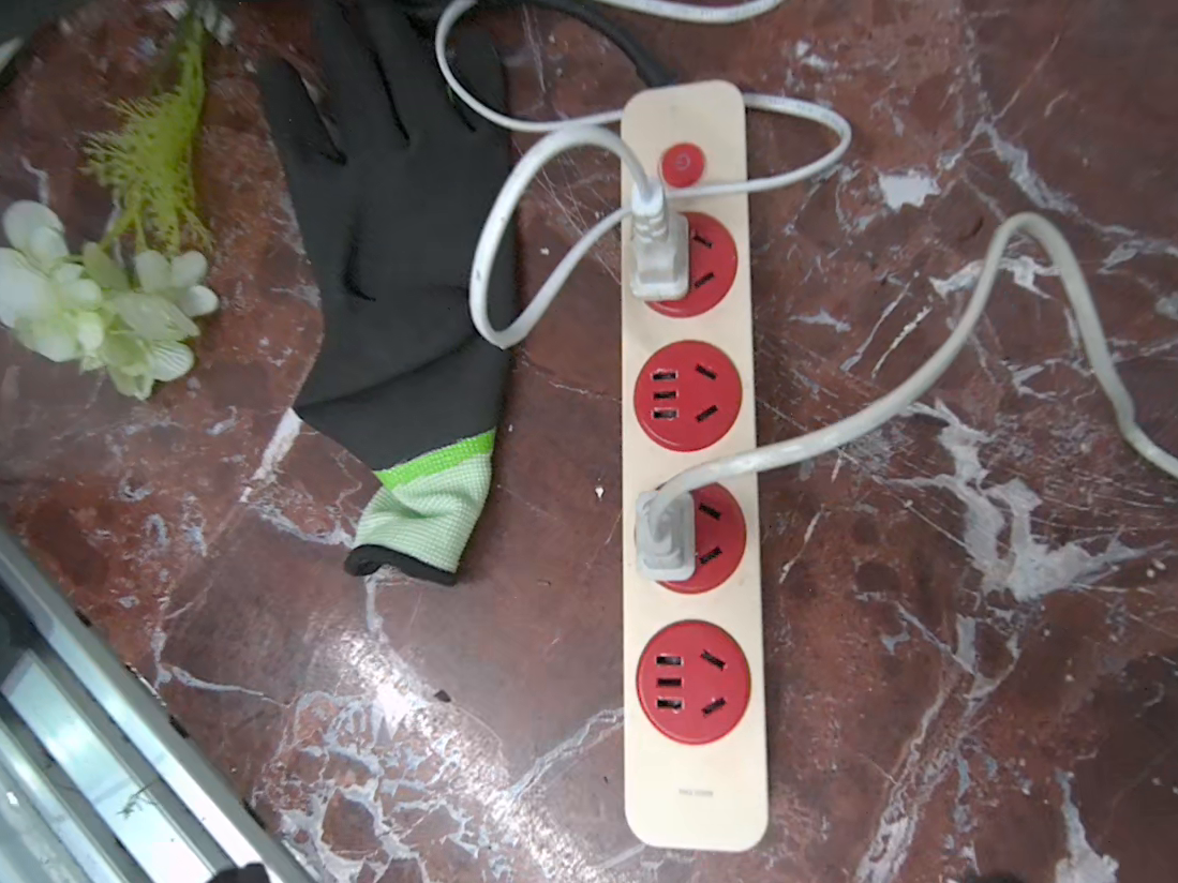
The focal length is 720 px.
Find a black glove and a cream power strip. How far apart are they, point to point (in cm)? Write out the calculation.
Black glove: at (400, 176), depth: about 30.0 cm
Cream power strip: at (685, 341), depth: about 25.1 cm
Gap in the image plane: about 13.5 cm
Depth gap = 30.0 - 25.1 = 4.9 cm
Total distance = sqrt(gap in the image plane^2 + depth gap^2) = sqrt(13.5^2 + 4.9^2) = 14.4 cm
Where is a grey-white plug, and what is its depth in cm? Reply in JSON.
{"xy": [665, 533], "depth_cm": 21.5}
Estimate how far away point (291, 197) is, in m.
0.33
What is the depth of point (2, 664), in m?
0.32
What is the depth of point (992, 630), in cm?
24.6
